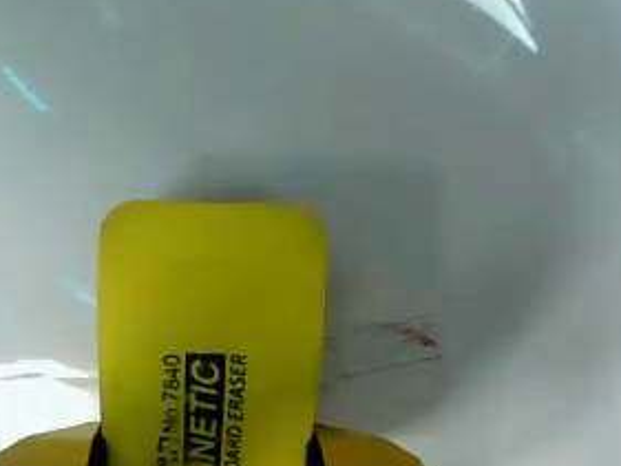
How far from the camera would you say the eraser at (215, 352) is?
87 millimeters.
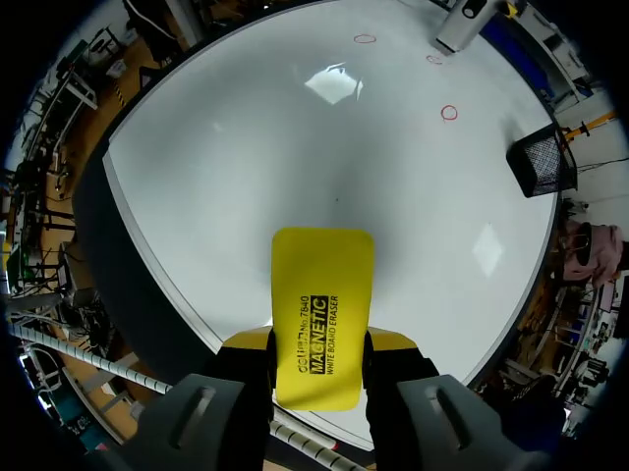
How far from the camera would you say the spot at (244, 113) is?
166 millimeters.
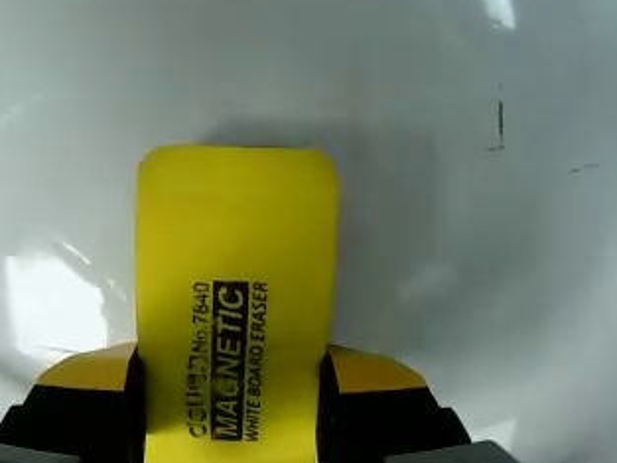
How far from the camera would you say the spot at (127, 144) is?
117 millimeters.
